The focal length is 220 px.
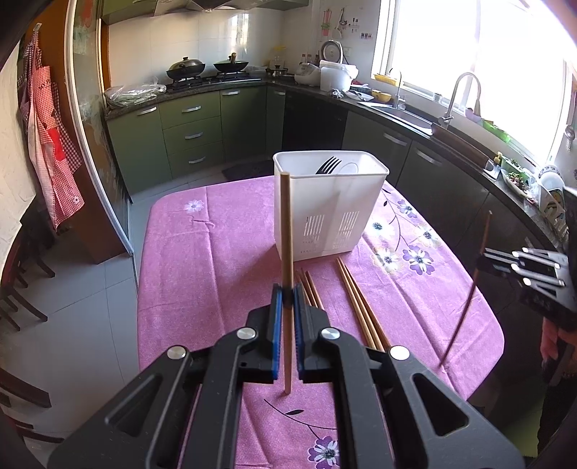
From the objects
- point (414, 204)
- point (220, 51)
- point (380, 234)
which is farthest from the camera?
point (220, 51)

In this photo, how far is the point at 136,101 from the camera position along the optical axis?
3.568 ft

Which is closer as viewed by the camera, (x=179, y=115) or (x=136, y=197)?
(x=179, y=115)

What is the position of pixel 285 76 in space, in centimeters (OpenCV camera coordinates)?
(-0.2, -140.2, 157.5)

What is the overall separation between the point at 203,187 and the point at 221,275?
0.825 ft

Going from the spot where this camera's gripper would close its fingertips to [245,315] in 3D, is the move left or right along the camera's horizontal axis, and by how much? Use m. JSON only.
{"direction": "left", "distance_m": 0.055}

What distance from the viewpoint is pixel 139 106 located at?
1.08m

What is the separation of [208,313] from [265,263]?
0.12 metres

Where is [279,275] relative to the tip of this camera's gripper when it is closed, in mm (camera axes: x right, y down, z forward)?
(-10, 23, 199)

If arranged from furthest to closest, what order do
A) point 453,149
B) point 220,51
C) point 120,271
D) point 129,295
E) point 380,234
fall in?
point 220,51
point 120,271
point 129,295
point 453,149
point 380,234

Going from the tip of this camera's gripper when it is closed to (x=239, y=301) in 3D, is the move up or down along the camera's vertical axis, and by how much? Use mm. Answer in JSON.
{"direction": "down", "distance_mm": 56}

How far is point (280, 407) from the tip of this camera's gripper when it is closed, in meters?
0.17

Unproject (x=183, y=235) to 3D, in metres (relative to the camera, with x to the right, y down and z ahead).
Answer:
(-0.186, -0.001, 0.371)

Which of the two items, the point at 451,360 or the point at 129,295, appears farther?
the point at 129,295

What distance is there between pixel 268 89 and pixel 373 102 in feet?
2.80

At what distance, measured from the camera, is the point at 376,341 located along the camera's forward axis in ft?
0.84

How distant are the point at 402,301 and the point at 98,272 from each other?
5.230ft

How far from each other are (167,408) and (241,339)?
0.04 m

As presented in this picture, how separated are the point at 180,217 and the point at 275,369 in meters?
0.41

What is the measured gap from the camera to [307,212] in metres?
0.27

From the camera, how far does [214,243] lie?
0.36 m

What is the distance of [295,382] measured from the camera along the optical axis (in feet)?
0.73

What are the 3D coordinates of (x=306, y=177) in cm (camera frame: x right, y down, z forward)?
(2.2, -6.4, 23.2)

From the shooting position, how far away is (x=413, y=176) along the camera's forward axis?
0.86 metres

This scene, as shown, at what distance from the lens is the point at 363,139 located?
3.338ft

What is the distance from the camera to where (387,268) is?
34.9cm

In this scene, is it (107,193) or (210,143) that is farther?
(210,143)
